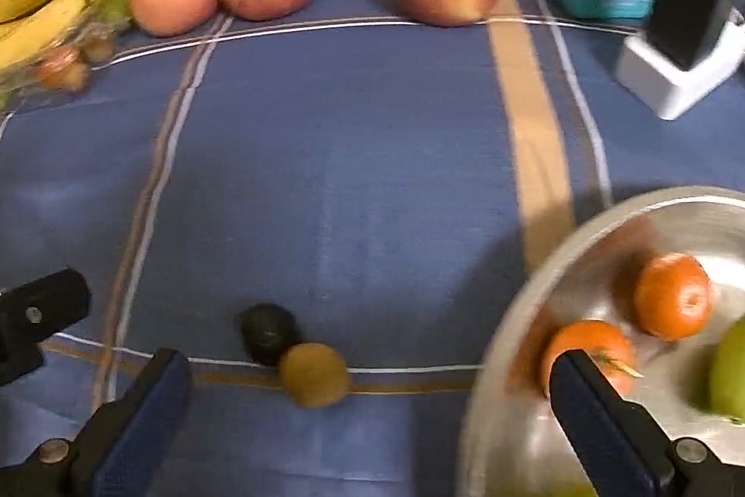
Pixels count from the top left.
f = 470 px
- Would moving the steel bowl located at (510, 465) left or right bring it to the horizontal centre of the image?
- Left.
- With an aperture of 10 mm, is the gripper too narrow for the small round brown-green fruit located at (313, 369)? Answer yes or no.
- Yes.
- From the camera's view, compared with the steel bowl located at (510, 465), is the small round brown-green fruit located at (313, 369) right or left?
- Left.
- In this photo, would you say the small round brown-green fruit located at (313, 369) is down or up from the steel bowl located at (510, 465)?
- Up.
